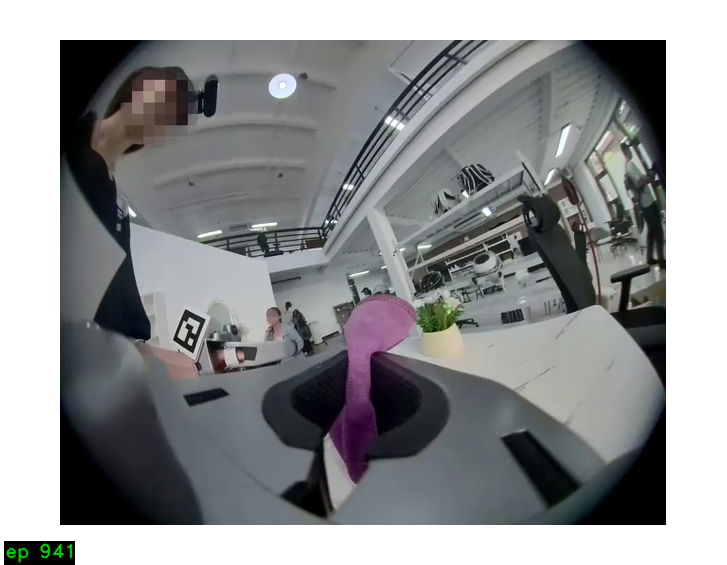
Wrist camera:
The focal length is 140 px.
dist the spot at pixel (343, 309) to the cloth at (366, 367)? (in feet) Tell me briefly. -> 16.8ft
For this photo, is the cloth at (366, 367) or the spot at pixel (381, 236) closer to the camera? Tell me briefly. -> The cloth at (366, 367) is nearer the lens.
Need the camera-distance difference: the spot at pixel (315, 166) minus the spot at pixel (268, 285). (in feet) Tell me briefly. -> 5.3ft farther.
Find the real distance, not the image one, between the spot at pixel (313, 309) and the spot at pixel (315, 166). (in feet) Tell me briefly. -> About 15.2ft, straight-line.
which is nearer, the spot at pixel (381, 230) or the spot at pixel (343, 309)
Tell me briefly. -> I'd say the spot at pixel (381, 230).
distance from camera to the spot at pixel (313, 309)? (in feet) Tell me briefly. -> Looks like 15.1ft.
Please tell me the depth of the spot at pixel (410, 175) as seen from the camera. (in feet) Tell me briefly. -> Looks like 5.5ft.
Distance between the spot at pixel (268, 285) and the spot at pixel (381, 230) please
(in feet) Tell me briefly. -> Straight line: 6.7ft.
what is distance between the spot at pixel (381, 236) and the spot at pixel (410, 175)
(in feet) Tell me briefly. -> It comes to 3.4ft.
